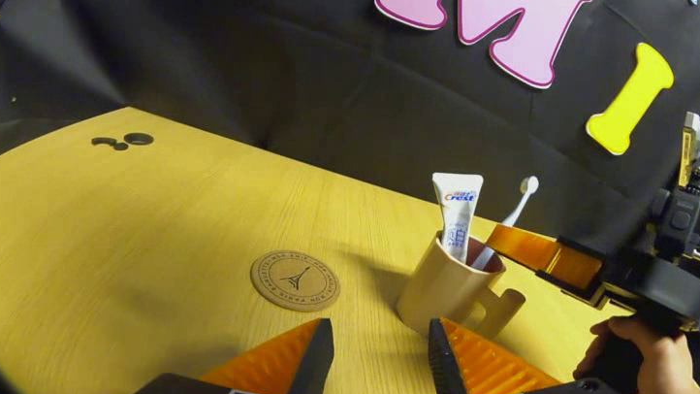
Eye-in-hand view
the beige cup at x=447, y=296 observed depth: 25.4 centimeters
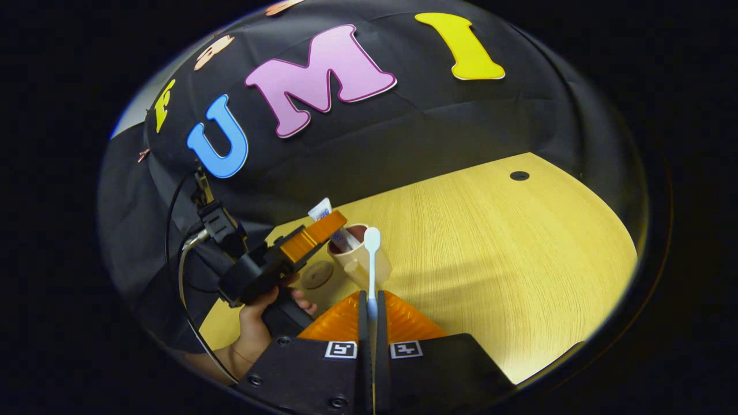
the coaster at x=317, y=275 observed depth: 37.4 centimeters
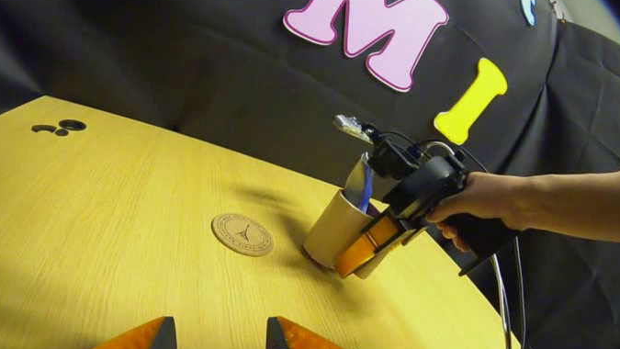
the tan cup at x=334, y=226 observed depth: 39.9 centimeters
